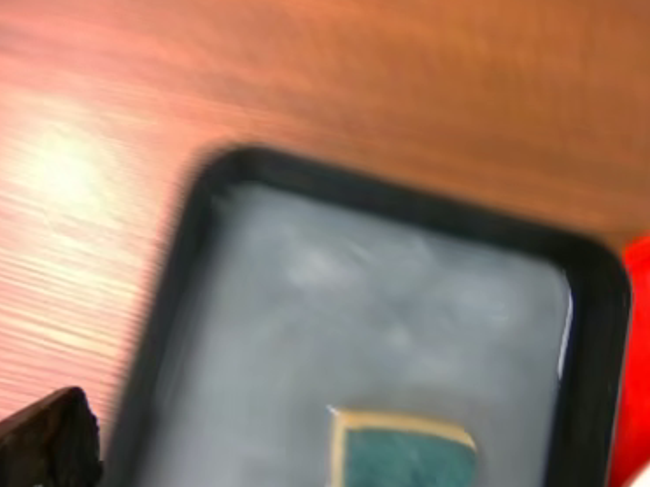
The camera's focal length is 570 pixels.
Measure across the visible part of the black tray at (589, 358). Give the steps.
Physical size ≈ 18.8 cm
Edges: (143, 334), (617, 398)
Size in pixels = √((617 - 143)² + (398 - 334)²) = 478 px
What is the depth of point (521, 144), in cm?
28.8
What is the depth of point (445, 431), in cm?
25.1
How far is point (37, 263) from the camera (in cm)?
24.8
